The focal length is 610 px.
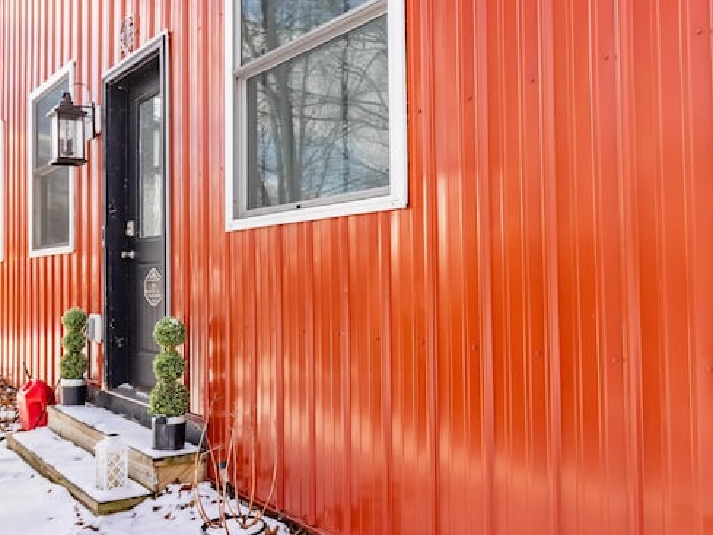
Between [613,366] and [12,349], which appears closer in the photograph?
[613,366]

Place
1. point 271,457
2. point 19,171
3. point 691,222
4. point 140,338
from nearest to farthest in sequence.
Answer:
1. point 691,222
2. point 271,457
3. point 140,338
4. point 19,171

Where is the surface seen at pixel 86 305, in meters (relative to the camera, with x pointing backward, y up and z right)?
(-4.55, -0.29, -2.04)

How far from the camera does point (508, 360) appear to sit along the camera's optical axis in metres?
1.77

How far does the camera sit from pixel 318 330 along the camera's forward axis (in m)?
2.46

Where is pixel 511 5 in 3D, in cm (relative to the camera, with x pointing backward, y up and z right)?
(-179, 75, 44)

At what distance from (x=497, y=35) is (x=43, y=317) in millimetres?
4930

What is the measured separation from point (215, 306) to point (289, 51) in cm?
132

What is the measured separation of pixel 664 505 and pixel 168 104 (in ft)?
10.4

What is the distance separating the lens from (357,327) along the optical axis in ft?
7.48

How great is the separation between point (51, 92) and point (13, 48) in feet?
4.64

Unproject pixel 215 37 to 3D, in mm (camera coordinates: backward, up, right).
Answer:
(-3172, 1195, -735)

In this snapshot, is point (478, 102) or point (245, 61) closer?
point (478, 102)

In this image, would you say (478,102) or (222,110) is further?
(222,110)

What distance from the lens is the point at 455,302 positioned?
75.8 inches

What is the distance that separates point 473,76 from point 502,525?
4.37 ft

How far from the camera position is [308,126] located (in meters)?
2.65

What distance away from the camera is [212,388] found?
10.4 feet

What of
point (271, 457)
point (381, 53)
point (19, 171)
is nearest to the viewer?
point (381, 53)

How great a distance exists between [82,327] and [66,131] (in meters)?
1.44

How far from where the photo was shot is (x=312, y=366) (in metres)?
2.49

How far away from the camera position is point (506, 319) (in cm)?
178

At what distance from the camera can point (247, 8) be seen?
303 centimetres
